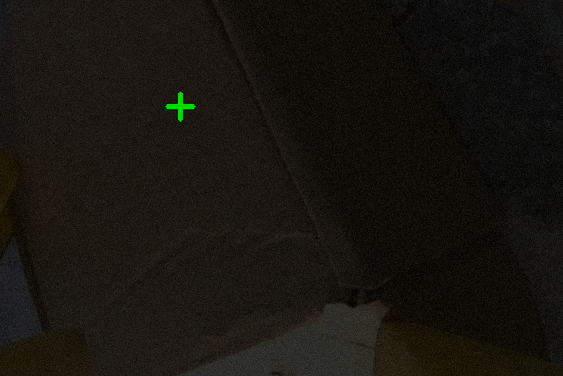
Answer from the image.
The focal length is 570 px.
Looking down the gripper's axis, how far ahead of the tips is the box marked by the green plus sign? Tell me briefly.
Around 4.3 centimeters forward.
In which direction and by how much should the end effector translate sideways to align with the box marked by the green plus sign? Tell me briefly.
Roughly 1.1 centimeters to the left.
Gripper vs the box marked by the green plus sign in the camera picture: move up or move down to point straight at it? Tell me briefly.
Up in the wrist-cam view.
